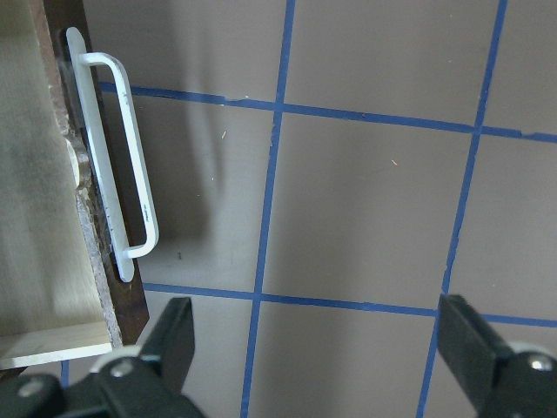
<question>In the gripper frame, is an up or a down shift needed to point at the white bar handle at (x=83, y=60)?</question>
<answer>Up.</answer>
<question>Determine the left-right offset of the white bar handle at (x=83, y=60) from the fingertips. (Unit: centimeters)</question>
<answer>17 cm to the left.</answer>
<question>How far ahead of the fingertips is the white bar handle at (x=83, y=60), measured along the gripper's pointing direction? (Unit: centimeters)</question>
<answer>17 cm.</answer>
